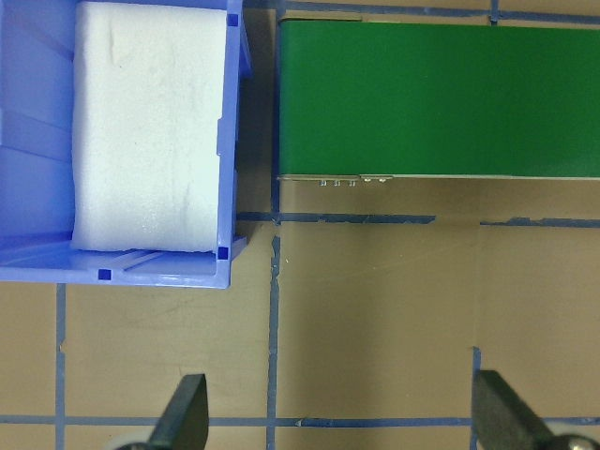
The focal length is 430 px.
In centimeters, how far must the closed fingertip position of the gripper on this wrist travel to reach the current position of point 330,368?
35.9

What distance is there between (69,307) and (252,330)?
206 millimetres

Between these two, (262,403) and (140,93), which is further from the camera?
(262,403)

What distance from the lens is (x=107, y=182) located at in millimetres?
449

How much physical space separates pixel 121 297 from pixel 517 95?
470 millimetres

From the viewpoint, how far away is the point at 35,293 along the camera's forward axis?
1.591 ft

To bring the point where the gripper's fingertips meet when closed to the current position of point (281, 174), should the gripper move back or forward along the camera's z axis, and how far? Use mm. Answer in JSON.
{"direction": "forward", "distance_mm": 263}

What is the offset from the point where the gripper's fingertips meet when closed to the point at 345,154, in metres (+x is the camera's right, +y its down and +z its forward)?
(0.029, -0.128, 0.260)

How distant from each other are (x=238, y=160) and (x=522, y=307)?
14.65 inches

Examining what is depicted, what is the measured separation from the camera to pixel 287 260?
0.50 meters

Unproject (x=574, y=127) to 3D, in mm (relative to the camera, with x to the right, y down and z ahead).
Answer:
(270, -99, 432)

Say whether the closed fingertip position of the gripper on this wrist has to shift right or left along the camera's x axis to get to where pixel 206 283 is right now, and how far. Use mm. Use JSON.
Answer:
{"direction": "left", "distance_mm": 90}

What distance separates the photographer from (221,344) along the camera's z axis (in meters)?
0.50

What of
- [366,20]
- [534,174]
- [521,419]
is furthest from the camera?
[366,20]

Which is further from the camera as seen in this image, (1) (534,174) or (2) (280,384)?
(2) (280,384)

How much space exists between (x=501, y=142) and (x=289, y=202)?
0.746ft

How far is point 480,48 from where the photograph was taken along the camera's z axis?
0.42 meters

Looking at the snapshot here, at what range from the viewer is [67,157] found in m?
0.45

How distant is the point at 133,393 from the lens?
494mm

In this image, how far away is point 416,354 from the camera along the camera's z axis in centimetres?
50.7

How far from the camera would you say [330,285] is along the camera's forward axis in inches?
19.64

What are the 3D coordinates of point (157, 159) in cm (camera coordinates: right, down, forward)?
(-15.1, -7.0, 45.2)

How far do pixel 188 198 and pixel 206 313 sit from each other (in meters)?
0.14

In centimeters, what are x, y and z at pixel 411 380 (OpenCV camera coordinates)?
(12.7, 17.9, 50.7)

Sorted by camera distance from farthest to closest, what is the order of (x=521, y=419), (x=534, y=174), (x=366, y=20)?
(x=366, y=20), (x=534, y=174), (x=521, y=419)

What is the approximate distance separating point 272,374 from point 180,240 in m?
0.19

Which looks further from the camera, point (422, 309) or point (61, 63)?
point (422, 309)
